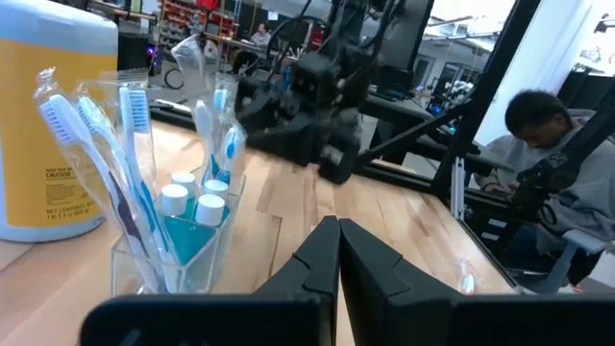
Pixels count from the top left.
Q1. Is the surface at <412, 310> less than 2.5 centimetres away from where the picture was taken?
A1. Nope.

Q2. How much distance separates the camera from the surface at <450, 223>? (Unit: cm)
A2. About 62.9 centimetres.

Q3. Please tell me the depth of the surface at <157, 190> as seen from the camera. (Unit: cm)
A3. About 44.0 centimetres.

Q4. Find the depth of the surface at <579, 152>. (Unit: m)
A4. About 0.709 metres.

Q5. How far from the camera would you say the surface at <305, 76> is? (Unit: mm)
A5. About 346 millimetres.

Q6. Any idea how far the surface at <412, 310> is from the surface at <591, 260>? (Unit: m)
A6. About 1.597 metres.

